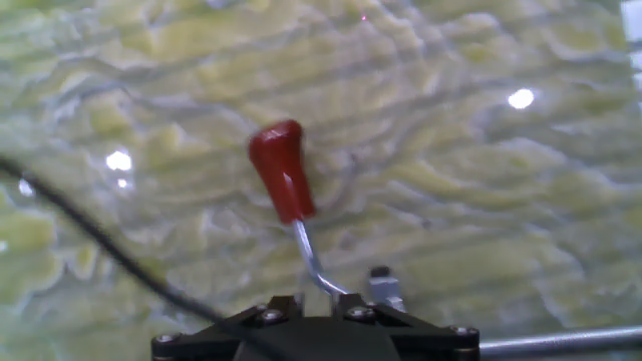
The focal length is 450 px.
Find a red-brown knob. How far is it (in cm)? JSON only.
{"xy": [275, 149], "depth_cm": 32.7}
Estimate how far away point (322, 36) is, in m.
0.374
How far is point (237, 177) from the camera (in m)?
0.388
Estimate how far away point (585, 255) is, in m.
0.373
